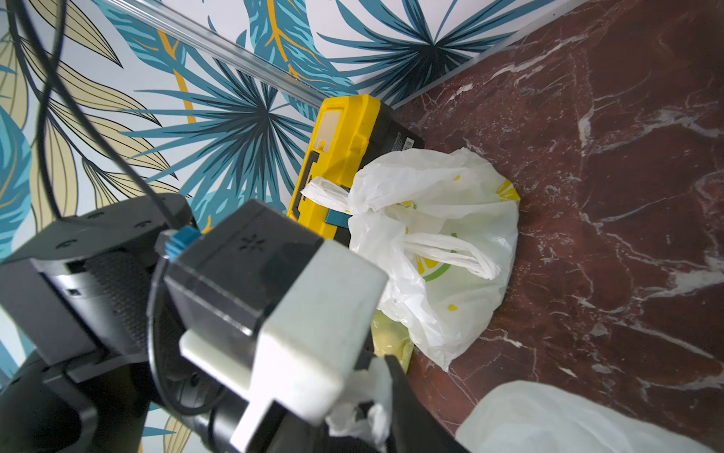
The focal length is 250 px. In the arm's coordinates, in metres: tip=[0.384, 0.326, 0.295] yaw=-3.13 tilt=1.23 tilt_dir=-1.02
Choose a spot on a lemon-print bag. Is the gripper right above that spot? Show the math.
Lemon-print bag: pixel (431, 205)
Where the gripper would land: (607, 369)
Offset right in the picture ≈ -0.074 m
Offset up in the picture ≈ 0.158 m
Picture right, in the arm's axes = (cos(yaw), sin(yaw)) = (cos(-3.13), sin(-3.13)) = (-1.000, -0.012)
Picture up, in the arm's axes = (-sin(yaw), cos(yaw)) = (0.012, -1.000)
Move = offset right × picture right + offset up × picture up = -0.074 × (-1.000, -0.012) + 0.158 × (0.012, -1.000) = (0.076, -0.157) m
New position = tip + move = (0.384, 0.326) + (0.076, -0.157) = (0.460, 0.169) m
Length of the move = √(0.076² + (-0.157)²) = 0.174 m
Lined up (within 0.02 m)? 0.174 ≥ 0.02, so no
